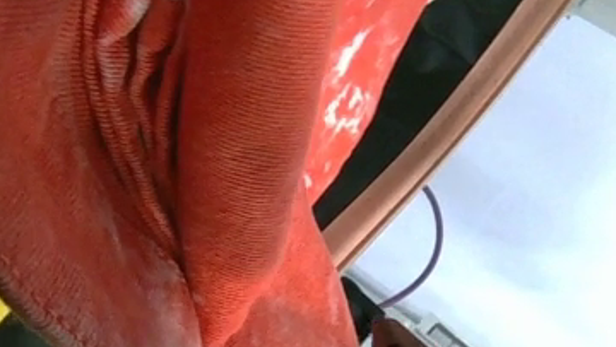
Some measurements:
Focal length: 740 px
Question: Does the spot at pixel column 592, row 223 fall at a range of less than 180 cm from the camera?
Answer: yes

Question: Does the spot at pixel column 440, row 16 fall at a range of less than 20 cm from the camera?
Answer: no

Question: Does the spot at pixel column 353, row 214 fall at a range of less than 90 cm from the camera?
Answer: yes

